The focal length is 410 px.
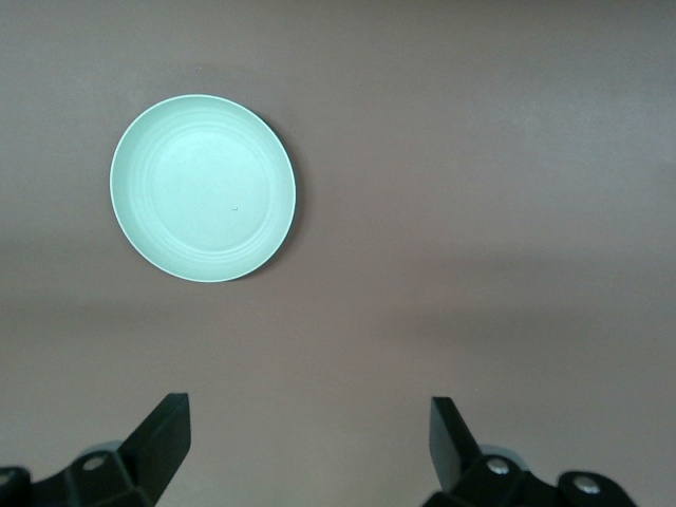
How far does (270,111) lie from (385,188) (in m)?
0.168

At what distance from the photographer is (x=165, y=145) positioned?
50.0 centimetres

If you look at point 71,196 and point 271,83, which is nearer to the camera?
point 271,83

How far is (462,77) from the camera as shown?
48.5 cm

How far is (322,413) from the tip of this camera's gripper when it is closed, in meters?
0.449

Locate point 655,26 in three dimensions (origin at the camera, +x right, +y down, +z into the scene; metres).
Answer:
(0.364, -0.264, 0.471)

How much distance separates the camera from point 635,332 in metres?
0.547

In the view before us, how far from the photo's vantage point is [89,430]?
0.593 meters

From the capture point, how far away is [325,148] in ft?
1.652

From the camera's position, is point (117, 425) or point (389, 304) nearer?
point (389, 304)

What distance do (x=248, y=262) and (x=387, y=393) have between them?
26.4 cm

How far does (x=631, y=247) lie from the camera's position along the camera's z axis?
523 mm

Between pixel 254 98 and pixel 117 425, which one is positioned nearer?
pixel 254 98

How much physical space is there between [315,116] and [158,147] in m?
0.196

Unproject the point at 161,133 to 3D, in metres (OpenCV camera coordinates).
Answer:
(-0.219, -0.148, 0.495)

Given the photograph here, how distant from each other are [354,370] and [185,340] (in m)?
0.236

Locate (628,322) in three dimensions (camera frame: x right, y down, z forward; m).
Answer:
(0.387, 0.091, 0.544)

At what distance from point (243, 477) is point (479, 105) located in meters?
0.612

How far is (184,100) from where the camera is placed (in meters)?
0.478

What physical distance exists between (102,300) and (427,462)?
0.512 metres

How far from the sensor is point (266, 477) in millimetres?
605

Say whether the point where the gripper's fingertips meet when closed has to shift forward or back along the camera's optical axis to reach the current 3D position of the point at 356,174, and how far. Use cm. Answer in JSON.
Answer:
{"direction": "forward", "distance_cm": 34.6}

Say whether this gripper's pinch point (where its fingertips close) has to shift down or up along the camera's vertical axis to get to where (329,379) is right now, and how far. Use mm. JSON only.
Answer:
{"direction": "down", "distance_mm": 114}

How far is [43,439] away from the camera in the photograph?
1.959 feet

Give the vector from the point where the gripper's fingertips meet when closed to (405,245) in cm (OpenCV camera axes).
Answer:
(9.4, -7.2, 36.4)
